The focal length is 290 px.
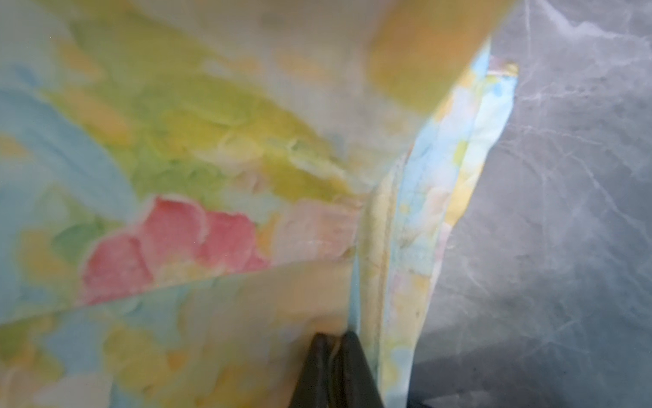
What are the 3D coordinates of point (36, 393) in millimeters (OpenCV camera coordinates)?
(-79, 48, 85)

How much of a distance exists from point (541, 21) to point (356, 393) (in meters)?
0.13

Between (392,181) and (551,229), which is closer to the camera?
(392,181)

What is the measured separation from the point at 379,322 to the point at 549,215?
7.9 centimetres

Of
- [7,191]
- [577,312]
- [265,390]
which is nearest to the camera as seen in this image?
[7,191]

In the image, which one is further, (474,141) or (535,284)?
(535,284)

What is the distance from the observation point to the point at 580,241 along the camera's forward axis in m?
0.12

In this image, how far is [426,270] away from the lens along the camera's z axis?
9.7cm

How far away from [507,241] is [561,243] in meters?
0.03

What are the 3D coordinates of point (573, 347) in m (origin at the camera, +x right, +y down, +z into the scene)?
(0.104, 0.056, 0.122)

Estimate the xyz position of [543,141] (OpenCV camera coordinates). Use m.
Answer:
(0.084, -0.023, 0.107)

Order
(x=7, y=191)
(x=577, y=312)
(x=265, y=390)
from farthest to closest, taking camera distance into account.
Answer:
(x=577, y=312), (x=265, y=390), (x=7, y=191)

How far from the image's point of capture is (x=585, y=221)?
11.4 cm

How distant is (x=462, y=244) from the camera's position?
10.8cm

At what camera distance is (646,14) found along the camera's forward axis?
10.6 centimetres

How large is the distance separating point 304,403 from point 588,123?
136mm

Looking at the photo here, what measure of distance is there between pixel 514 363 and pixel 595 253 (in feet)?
0.18

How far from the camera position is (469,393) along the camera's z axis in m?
0.12

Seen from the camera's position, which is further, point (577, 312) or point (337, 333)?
point (577, 312)

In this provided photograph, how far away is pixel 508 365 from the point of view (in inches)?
4.66

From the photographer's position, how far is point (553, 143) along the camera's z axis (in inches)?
4.23

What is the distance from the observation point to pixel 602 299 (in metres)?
0.12

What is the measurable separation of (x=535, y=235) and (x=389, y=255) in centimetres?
6.6
